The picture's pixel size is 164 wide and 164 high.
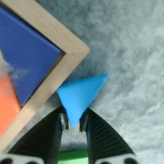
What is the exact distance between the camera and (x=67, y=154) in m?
0.133

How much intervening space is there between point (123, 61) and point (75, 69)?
32 millimetres

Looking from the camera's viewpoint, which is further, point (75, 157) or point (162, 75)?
point (75, 157)

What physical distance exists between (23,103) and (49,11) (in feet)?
0.204

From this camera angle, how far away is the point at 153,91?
4.29 inches

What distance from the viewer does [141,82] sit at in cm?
10.6

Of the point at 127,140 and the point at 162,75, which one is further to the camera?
the point at 127,140

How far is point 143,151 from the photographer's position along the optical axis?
0.134 metres

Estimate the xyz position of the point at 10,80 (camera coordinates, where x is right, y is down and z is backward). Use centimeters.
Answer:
(-4.5, -0.1, -9.9)

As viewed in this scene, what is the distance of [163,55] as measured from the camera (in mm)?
98

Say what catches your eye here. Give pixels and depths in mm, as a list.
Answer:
- light blue triangle [81, 92]: 101 mm

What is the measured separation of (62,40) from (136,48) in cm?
4.6

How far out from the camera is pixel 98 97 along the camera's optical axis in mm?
113

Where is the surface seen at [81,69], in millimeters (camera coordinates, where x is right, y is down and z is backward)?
(-1, -8, -104)

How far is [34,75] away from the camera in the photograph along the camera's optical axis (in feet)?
0.319

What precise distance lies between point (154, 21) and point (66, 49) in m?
0.054

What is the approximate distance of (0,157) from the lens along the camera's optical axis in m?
0.071
